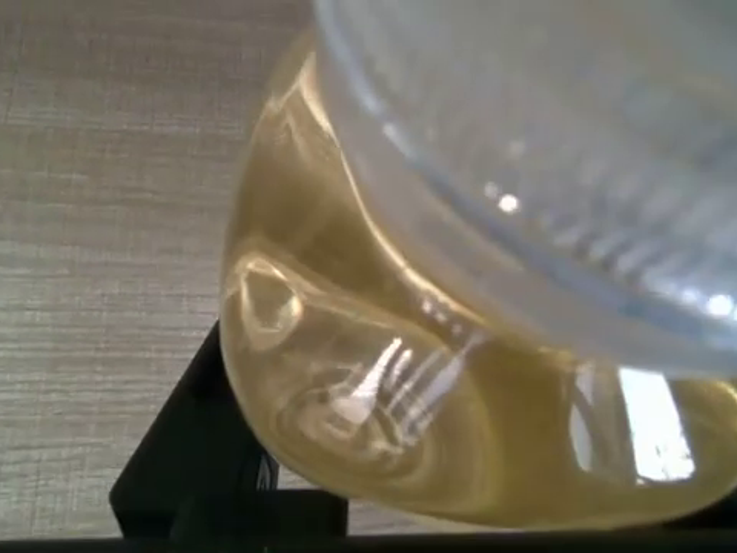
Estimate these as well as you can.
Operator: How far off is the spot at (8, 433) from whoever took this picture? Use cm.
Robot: 15.9 cm
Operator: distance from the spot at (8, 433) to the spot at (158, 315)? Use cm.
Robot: 5.7 cm
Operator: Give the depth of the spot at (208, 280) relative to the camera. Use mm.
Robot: 190 mm
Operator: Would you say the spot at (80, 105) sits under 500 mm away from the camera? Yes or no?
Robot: yes
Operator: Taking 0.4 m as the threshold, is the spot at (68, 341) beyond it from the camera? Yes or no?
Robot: no
